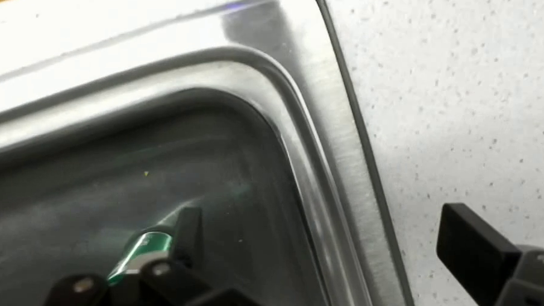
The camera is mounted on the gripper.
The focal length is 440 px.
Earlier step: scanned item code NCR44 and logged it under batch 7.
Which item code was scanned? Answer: The scanned item code was NCR44.
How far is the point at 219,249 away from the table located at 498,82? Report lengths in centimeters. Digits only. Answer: 25.9
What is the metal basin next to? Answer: The metal basin is next to a speckled surface.
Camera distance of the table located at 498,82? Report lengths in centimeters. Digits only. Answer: 28.3
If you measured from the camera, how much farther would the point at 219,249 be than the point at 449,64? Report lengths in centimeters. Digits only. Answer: 12.7
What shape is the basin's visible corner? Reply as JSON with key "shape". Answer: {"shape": "rounded"}
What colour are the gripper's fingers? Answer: Black
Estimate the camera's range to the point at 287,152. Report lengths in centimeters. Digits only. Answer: 27.4
